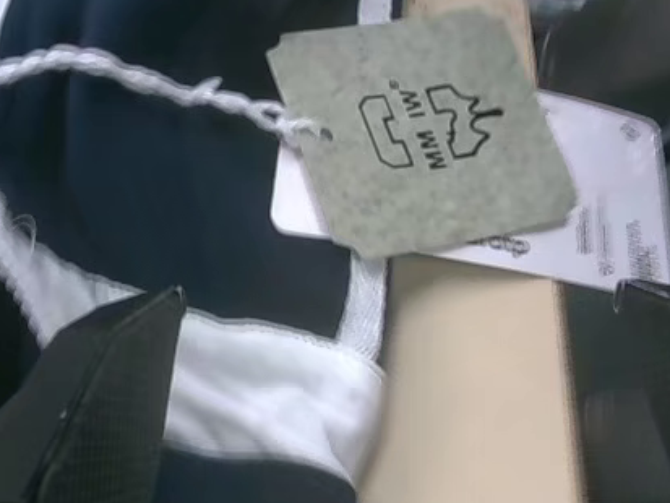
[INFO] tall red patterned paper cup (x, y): not in this picture
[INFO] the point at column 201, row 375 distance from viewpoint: 6 inches
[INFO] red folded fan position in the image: no red folded fan visible
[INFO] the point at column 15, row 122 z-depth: 6 inches
